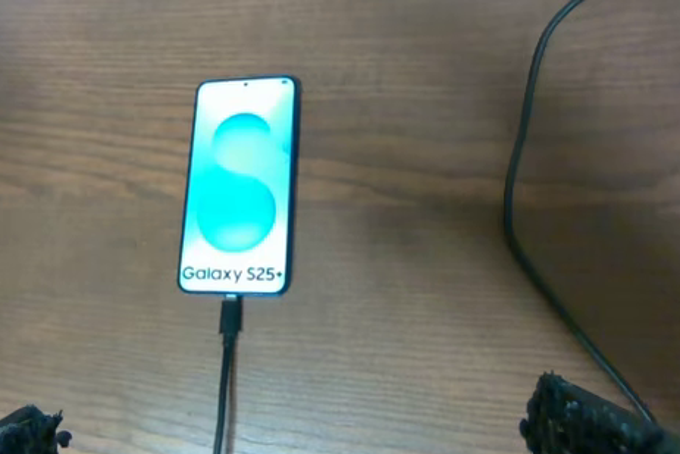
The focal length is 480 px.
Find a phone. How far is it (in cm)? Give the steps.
Location: (235, 262)
Opposite edges: (188, 181), (295, 187)
Size in the image = sqrt((295 - 188)^2 + (187 - 181)^2) = 107 px
Actual size: about 7.6 cm
Distance from the camera = focal length * actual size / size in the image = 480 * 7.6 / 107 = 34.1 cm
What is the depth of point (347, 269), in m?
0.31
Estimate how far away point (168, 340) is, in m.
0.32
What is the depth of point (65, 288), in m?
0.34
